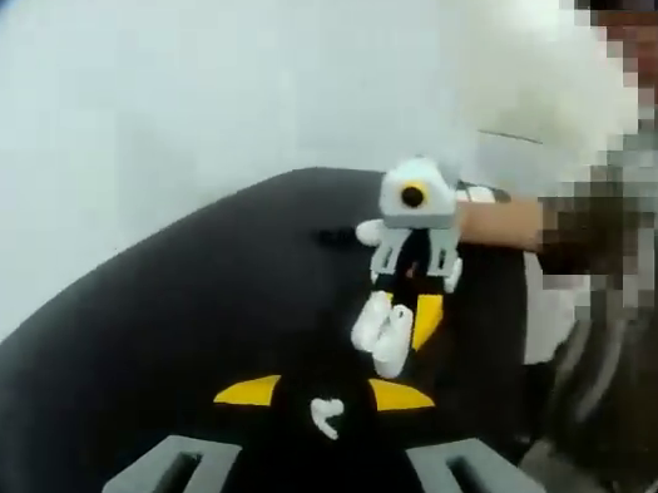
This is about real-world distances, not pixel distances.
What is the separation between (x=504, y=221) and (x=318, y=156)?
0.72 m

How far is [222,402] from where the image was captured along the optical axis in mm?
77

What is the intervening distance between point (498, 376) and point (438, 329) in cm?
7.6

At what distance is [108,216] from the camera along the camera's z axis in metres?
0.43

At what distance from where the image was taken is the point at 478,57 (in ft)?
1.59

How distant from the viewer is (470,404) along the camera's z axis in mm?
152

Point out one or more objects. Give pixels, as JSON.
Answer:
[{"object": "small white earphone", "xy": [326, 415]}]

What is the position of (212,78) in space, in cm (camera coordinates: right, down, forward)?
(-30.5, -44.9, 55.1)

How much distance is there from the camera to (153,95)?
43.7 cm

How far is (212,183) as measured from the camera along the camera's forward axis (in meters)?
0.66

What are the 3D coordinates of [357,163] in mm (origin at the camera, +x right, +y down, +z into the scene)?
(96, -275, 851)

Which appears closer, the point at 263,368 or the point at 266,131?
the point at 263,368

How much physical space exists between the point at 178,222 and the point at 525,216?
692 mm

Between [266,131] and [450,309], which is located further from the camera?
[266,131]

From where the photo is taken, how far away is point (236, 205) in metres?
0.61

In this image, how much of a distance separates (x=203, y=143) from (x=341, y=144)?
445 millimetres

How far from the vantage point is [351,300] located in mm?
277
